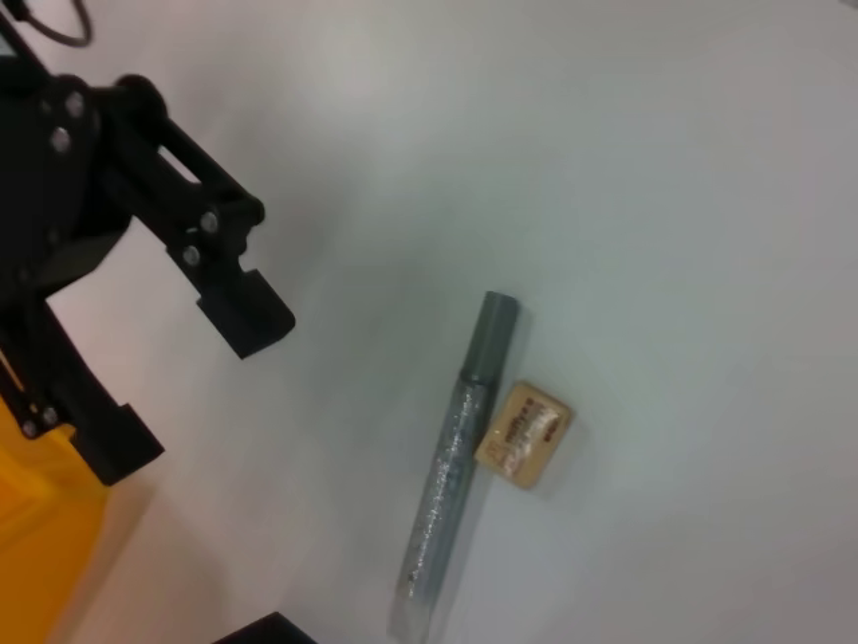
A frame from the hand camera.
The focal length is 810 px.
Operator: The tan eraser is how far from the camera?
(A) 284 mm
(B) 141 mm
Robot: A
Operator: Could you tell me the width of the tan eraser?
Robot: 23 mm
